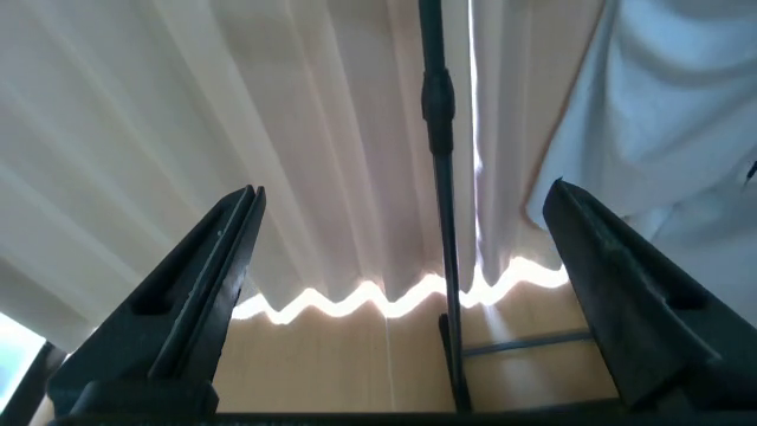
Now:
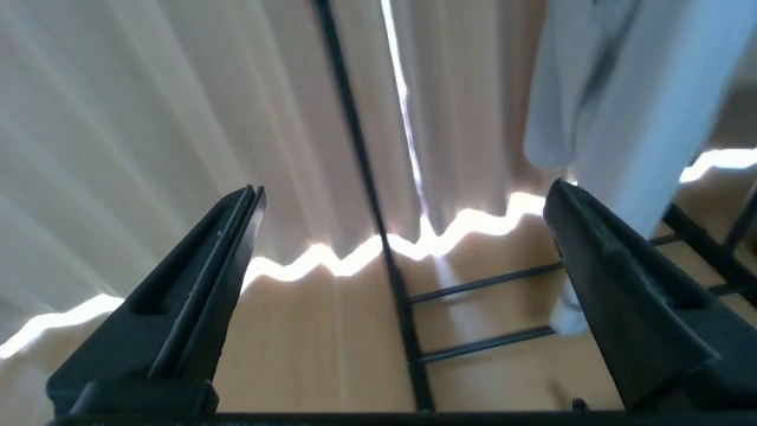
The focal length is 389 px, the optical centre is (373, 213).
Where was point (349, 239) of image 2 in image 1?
[402, 282]
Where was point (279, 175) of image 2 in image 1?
[341, 226]
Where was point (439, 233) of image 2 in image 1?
[492, 283]
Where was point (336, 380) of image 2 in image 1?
out of view
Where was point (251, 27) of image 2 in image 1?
[334, 103]
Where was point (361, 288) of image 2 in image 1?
[410, 332]
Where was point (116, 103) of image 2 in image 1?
[192, 164]
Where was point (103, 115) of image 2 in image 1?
[179, 174]
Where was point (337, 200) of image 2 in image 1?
[396, 251]
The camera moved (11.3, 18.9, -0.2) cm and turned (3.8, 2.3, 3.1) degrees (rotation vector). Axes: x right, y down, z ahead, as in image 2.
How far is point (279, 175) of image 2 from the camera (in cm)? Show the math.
Same point in image 1: (341, 226)
Lens distortion: small
Without the rotation = (341, 226) rotated by (-3.8, -2.3, -3.1) degrees = (326, 254)
Shift in y = 254 − 175 = 79 px
Pixels from centre = 254 − 213 = 41 px
Depth = (focal length × move down − pixels from centre × move ahead) / shift = (389 × 18.9 − 41 × (-0.2)) / 79 = (7352.1 − (-8.2)) / 79 = 7360.3 / 79 = 93.2 cm
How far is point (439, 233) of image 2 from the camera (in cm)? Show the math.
Same point in image 1: (492, 283)
Lens distortion: small
Without the rotation = (492, 283) rotated by (-3.8, -2.3, -3.1) degrees = (481, 303)
Shift in y = 303 − 233 = 70 px
Pixels from centre = 303 − 213 = 90 px
Depth = (focal length × move down − pixels from centre × move ahead) / shift = (389 × 18.9 − 90 × (-0.2)) / 70 = (7352.1 − (-18)) / 70 = 7370.1 / 70 = 105.3 cm
